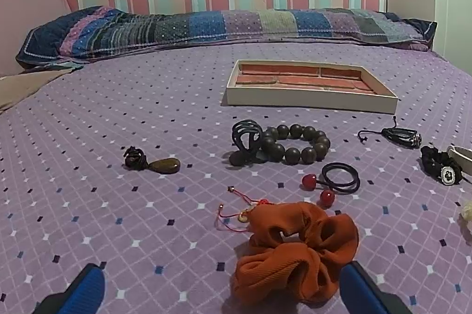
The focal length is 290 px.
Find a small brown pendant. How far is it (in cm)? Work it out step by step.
Position in the image: (169, 165)
Edge pixels: (147, 166), (180, 166)
Size in the image = 180 - 147 = 33 px
Physical size: about 4.1 cm
Distance from the camera = focal length * physical size / size in the image = 290 * 4.1 / 33 = 36.0 cm
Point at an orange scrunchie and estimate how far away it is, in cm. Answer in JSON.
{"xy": [306, 267], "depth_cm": 16.5}
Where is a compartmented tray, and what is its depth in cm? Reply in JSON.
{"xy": [285, 92], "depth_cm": 48.6}
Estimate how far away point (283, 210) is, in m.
0.206
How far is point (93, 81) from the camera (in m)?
0.808
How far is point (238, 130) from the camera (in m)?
0.329
